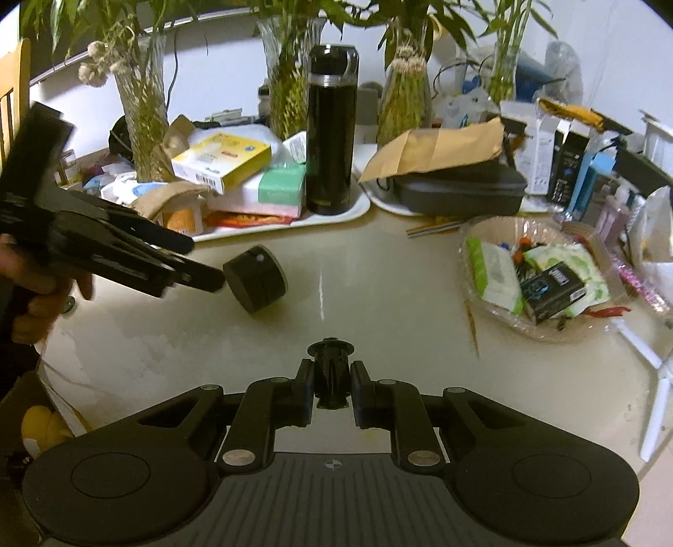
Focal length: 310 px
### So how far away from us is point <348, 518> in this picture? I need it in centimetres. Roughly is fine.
4 centimetres

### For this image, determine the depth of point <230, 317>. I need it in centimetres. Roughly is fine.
31 centimetres

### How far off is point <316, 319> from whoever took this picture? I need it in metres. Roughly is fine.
0.31 metres

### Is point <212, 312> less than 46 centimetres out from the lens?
Yep

